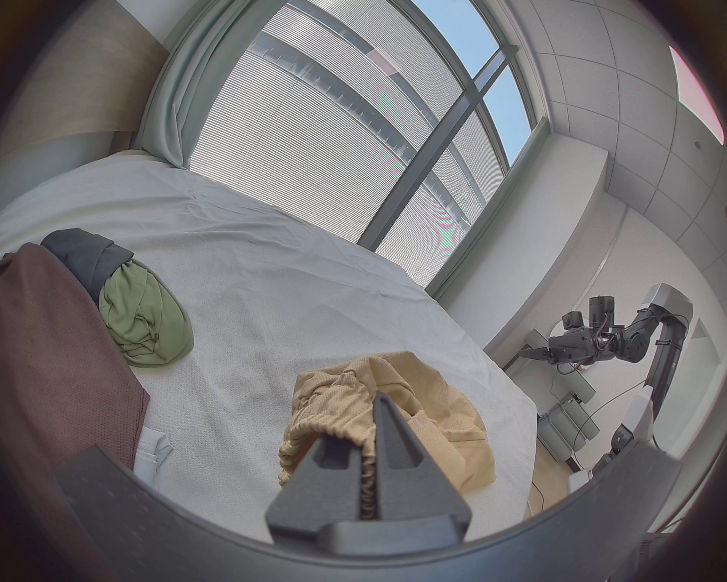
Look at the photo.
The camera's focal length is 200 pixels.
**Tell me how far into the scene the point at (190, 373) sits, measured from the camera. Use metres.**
The camera is 0.160 m from the point at (190, 373).

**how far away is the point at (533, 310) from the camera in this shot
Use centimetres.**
Maybe 192.5 cm.

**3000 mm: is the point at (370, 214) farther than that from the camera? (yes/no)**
No

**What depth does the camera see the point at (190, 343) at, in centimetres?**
About 17.9 cm from the camera.

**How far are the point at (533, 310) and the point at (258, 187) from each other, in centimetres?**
The distance is about 296.6 cm.

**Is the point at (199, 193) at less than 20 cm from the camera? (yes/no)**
No

